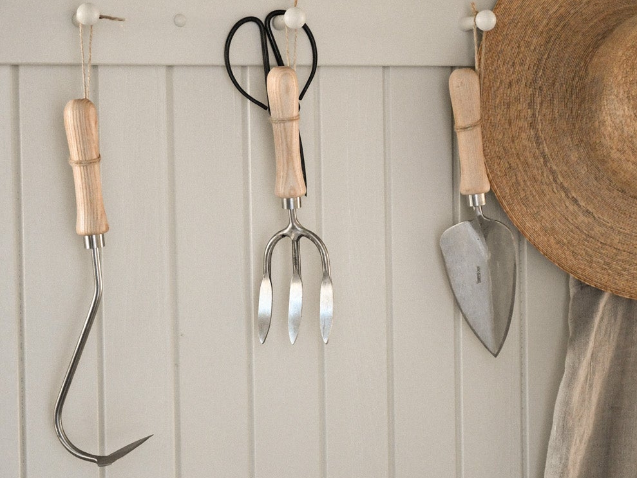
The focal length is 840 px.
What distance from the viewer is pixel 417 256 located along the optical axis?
1264 mm

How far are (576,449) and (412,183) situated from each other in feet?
1.54

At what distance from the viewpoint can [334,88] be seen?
4.05ft

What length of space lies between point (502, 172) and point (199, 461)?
600mm

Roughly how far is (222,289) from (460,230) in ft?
1.17

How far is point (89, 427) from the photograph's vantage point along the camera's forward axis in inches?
47.9

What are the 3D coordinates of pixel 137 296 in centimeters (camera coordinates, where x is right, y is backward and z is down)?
(-25, -122, 8)

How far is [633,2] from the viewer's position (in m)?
1.22

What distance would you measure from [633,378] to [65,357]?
0.84 m

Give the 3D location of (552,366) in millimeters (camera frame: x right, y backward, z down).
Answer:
(363, -1292, 197)

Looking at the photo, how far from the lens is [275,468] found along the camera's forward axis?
1255mm

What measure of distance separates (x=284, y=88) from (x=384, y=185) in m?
0.22

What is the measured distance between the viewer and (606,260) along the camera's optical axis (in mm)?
1219

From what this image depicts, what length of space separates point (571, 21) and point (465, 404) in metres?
0.60

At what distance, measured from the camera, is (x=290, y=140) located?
3.79 ft

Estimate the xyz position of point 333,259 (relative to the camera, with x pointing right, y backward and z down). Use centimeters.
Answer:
(2, -125, 3)

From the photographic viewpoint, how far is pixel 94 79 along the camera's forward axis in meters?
1.20

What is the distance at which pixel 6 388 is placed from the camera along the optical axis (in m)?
1.20
